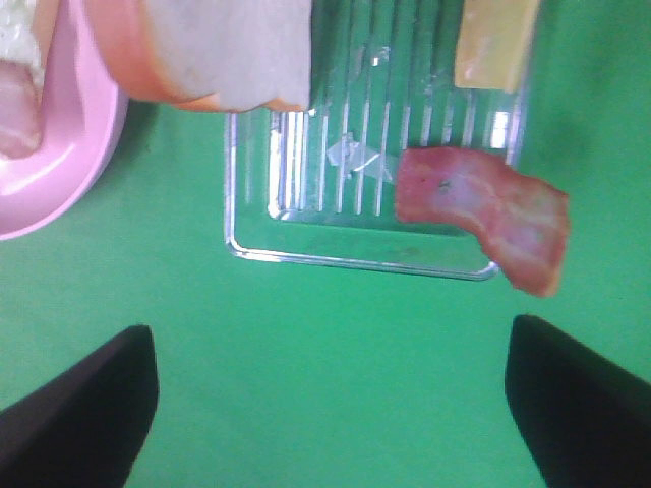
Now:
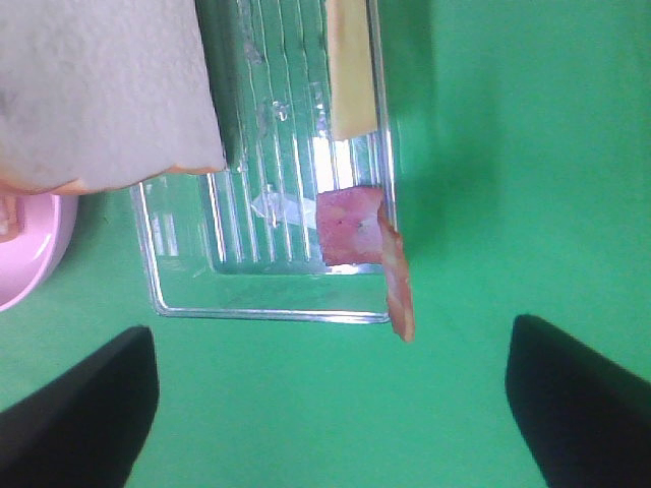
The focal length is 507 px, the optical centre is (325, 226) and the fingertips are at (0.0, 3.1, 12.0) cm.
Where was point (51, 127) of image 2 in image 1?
[206, 27]
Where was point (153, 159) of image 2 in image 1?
[266, 85]
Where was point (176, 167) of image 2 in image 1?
[278, 99]
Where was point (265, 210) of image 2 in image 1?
[341, 159]
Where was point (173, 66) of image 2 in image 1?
out of view
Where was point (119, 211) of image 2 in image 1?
[165, 141]
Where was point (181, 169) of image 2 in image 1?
[281, 102]
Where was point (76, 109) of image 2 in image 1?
[226, 11]
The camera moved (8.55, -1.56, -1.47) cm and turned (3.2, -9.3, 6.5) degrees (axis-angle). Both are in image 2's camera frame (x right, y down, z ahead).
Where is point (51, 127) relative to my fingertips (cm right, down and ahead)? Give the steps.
Match in image 1: (206, 27)
Lens distortion: small
With the camera's turn undone = (206, 27) rotated by (-3.2, 9.3, -6.5) degrees = (273, 73)
Parallax in x = 273 - 51 = 222 px
Pixels from centre = 273 - 325 = -52 px
Depth = (focal length × move right - pixels from centre × move ahead) / parallax = (507 × 8.55 - (-52) × (-1.47)) / 222 = (4334.85 - 76.44) / 222 = 4258.41 / 222 = 19.2 cm
Right of the camera = (x - centre x) × depth / focal length = (51 - 325) × 19.2 / 507 = -10.4 cm
Down from the camera = (y - centre y) × depth / focal length = (127 - 226) × 19.2 / 507 = -3.7 cm
Offset = (right, down, depth) - fingertips = (-10.4, -3.7, 19.2) - (0.0, 3.1, 12.0) = (-10.4, -6.8, 7.2) cm
Would the fingertips close on that exact spot? no
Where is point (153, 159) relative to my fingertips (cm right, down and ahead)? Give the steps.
Match in image 1: (266, 85)
Lens distortion: small
With the camera's turn undone = (266, 85) rotated by (-3.2, 9.3, -6.5) degrees = (335, 119)
Parallax in x = 335 - 153 = 182 px
Pixels from centre = 335 - 325 = 10 px
Depth = (focal length × move right - pixels from centre × move ahead) / parallax = (507 × 8.55 - 10 × (-1.47)) / 182 = (4334.85 - (-14.7)) / 182 = 4349.55 / 182 = 23.9 cm
Right of the camera = (x - centre x) × depth / focal length = (153 - 325) × 23.9 / 507 = -8.1 cm
Down from the camera = (y - centre y) × depth / focal length = (159 - 226) × 23.9 / 507 = -3.2 cm
Offset = (right, down, depth) - fingertips = (-8.1, -3.2, 23.9) - (0.0, 3.1, 12.0) = (-8.1, -6.3, 11.9) cm
Would the fingertips close on that exact spot? no
